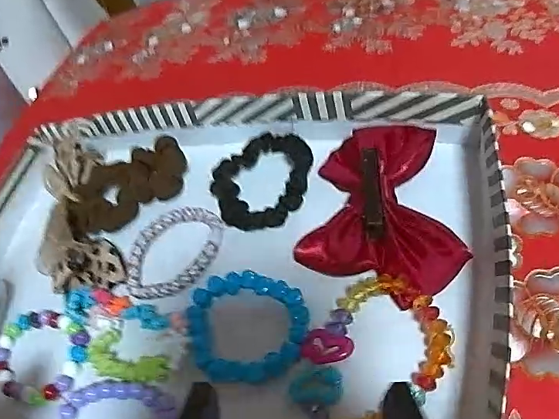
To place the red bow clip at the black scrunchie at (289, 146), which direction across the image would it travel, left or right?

left

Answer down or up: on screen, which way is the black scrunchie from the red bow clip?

up

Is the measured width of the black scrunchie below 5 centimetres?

nope

